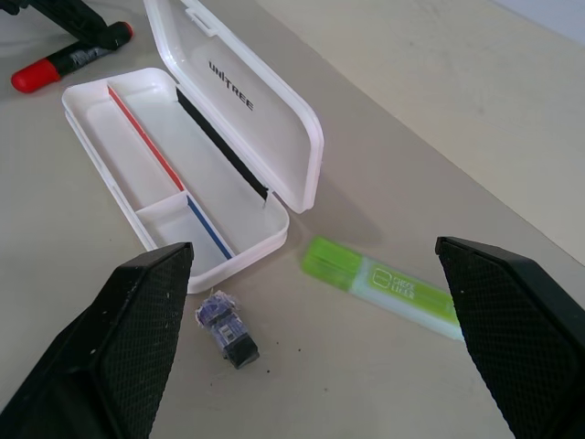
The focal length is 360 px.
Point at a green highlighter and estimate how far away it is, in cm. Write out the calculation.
Pixel: (384, 286)
Endpoints: (379, 306), (395, 270)
Span in the image = sqrt((395 - 379)**2 + (306 - 270)**2) = 39 px
Actual span ~ 2.4 cm
Depth = focal length * actual span / span in the image = 360 * 2.4 / 39 = 22.2 cm
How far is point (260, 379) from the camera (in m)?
0.180
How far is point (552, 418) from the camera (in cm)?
6.0
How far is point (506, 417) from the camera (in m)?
0.071
